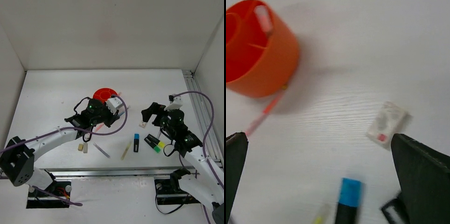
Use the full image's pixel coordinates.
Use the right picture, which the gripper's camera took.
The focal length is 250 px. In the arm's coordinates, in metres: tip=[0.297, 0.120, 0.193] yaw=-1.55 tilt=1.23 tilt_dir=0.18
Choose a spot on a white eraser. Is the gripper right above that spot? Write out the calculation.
White eraser: at (387, 122)
Going straight down, the gripper lands at: (382, 166)
Gap right in the image ≈ 0.013 m
Gap up in the image ≈ 0.054 m
Image right, in the arm's axes = (cos(yaw), sin(yaw)) = (cos(-1.55), sin(-1.55)) = (0.021, -1.000)
Image up, in the arm's axes = (-sin(yaw), cos(yaw)) = (1.000, 0.021)
Move = gap right × image right + gap up × image up = 0.013 × (0.021, -1.000) + 0.054 × (1.000, 0.021) = (0.054, -0.012) m
Goal = tip + move = (0.297, 0.120) + (0.054, -0.012) = (0.351, 0.108) m
Length of the move = √(0.054² + (-0.012)²) = 0.055 m
Lined up (within 0.02 m)? 0.055 ≥ 0.02, so no
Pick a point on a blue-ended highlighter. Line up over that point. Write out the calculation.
Blue-ended highlighter: at (343, 217)
Going straight down, the gripper lands at: (382, 166)
Gap right in the image ≈ -0.050 m
Gap up in the image ≈ -0.061 m
Image right, in the arm's axes = (cos(yaw), sin(yaw)) = (cos(-1.55), sin(-1.55)) = (0.021, -1.000)
Image up, in the arm's axes = (-sin(yaw), cos(yaw)) = (1.000, 0.021)
Move = gap right × image right + gap up × image up = -0.050 × (0.021, -1.000) + (-0.061) × (1.000, 0.021) = (-0.062, 0.049) m
Goal = tip + move = (0.297, 0.120) + (-0.062, 0.049) = (0.235, 0.169) m
Length of the move = √((-0.062)² + 0.049²) = 0.079 m
Lined up to begin with (within 0.02 m)? 0.079 ≥ 0.02, so no
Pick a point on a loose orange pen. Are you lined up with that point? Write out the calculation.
Loose orange pen: at (265, 111)
Going straight down, the gripper lands at: (382, 166)
Gap right in the image ≈ -0.196 m
Gap up in the image ≈ 0.102 m
Image right, in the arm's axes = (cos(yaw), sin(yaw)) = (cos(-1.55), sin(-1.55)) = (0.021, -1.000)
Image up, in the arm's axes = (-sin(yaw), cos(yaw)) = (1.000, 0.021)
Move = gap right × image right + gap up × image up = -0.196 × (0.021, -1.000) + 0.102 × (1.000, 0.021) = (0.098, 0.198) m
Goal = tip + move = (0.297, 0.120) + (0.098, 0.198) = (0.395, 0.318) m
Length of the move = √(0.098² + 0.198²) = 0.221 m
Lined up (within 0.02 m)? 0.221 ≥ 0.02, so no
